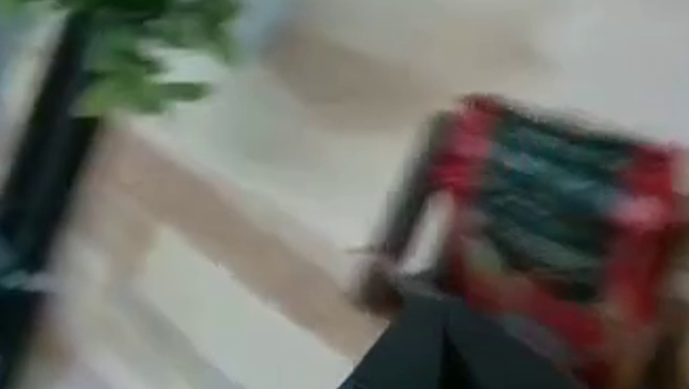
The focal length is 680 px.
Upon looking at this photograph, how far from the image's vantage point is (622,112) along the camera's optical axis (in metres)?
0.239

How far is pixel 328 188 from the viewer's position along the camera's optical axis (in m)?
0.325

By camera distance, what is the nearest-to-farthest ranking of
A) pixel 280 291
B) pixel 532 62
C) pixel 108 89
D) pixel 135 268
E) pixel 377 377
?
pixel 377 377, pixel 532 62, pixel 108 89, pixel 280 291, pixel 135 268

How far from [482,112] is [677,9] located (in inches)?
3.73

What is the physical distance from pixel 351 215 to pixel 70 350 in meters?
0.241

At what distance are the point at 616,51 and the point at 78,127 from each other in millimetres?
365

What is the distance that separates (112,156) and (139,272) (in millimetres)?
91

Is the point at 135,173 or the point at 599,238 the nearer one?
the point at 599,238

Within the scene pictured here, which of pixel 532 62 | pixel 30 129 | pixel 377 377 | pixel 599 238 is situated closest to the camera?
pixel 377 377

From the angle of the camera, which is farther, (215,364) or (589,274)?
(215,364)

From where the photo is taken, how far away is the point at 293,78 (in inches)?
14.06

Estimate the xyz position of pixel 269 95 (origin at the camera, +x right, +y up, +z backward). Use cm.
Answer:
(-3.9, 5.2, -36.7)

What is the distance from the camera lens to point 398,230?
0.216 metres

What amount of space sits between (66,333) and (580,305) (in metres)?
0.373

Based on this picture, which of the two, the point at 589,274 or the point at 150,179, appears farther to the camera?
the point at 150,179

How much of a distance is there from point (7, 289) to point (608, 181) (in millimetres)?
416

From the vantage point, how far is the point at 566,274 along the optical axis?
175 millimetres

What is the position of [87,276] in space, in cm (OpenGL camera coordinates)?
(-16.6, -5.3, -44.8)

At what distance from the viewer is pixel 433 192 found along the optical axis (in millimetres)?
215

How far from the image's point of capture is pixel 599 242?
16.9cm

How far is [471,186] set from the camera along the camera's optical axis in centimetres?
19.6

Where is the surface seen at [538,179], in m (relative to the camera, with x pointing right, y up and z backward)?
(0.052, 0.004, -0.181)

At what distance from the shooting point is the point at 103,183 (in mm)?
458
